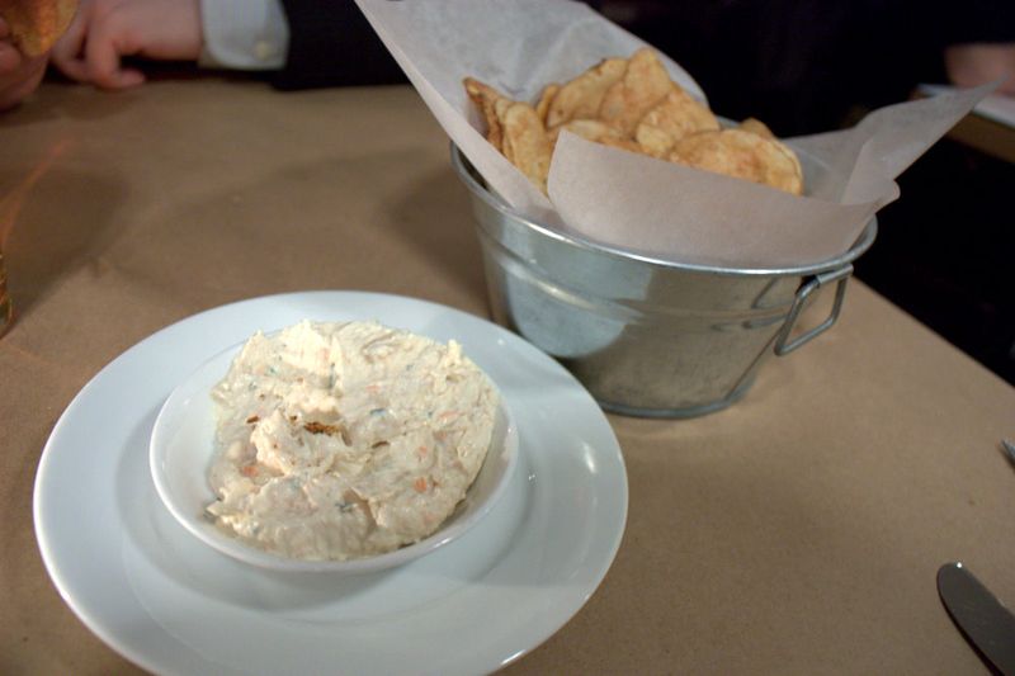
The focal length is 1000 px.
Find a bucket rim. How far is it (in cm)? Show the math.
Location: (648, 260)
Opposite edges: (458, 176), (858, 256)
Size in pixels = sqrt((858 - 458)^2 + (256 - 176)^2) = 408 px
Physical size ≈ 16.9 cm
Distance from the camera = focal length * physical size / size in pixels = 1000 * 16.9 / 408 = 41.4 cm
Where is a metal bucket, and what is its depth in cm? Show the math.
Location: (646, 311)
Opposite edges: (486, 277), (825, 330)
Size in pixels = sqrt((825 - 486)^2 + (330 - 277)^2) = 343 px
Physical size ≈ 14.4 cm
Distance from the camera = focal length * physical size / size in pixels = 1000 * 14.4 / 343 = 42.0 cm
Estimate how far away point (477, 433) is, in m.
0.358
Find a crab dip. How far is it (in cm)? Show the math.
Location: (347, 438)
Opposite edges: (209, 476), (496, 400)
Size in pixels = sqrt((496 - 209)^2 + (476 - 400)^2) = 297 px
Physical size ≈ 10.4 cm
Distance from the camera = focal length * physical size / size in pixels = 1000 * 10.4 / 297 = 35.0 cm
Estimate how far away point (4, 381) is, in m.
0.402
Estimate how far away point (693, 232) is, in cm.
39.4
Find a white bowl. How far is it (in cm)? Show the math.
Location: (197, 453)
Opposite edges: (149, 455), (489, 509)
Size in pixels = sqrt((489 - 149)^2 + (509 - 455)^2) = 344 px
Physical size ≈ 11.8 cm
Distance from the camera = focal length * physical size / size in pixels = 1000 * 11.8 / 344 = 34.3 cm
